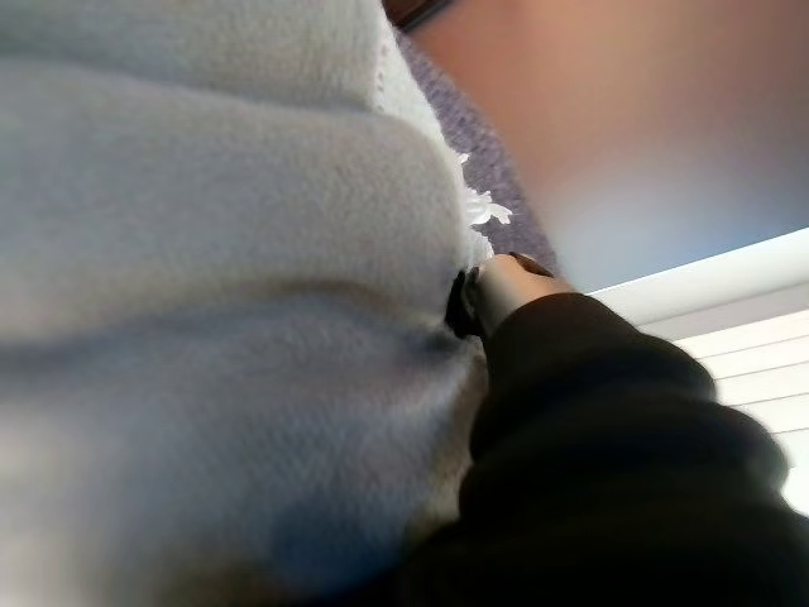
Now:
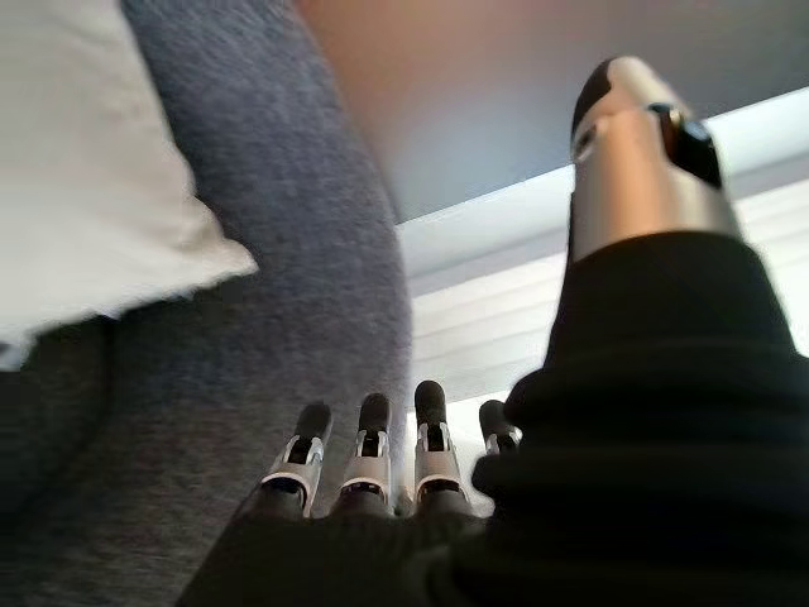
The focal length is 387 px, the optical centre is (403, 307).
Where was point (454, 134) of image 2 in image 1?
[638, 211]
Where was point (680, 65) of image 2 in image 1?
out of view
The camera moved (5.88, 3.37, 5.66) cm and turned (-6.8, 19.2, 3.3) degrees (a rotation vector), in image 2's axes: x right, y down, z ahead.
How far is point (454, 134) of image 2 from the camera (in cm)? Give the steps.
In image 1: (638, 211)
Lens distortion: small
Corrected for the turn = (638, 211) rotated by (6.8, -19.2, -3.3) degrees = (484, 167)
Parallax in y = 167 − 134 = 33 px
Pixels from centre = 167 − 307 = -140 px
Depth = (focal length × move down − pixels from centre × move ahead) / parallax = (387 × 3.37 − (-140) × 5.66) / 33 = (1304.19 − (-792.4)) / 33 = 2096.59 / 33 = 63.5 cm
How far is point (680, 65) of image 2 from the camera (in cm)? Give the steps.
In image 1: out of view, so can't triangulate
Depth ≈ 55.5 cm
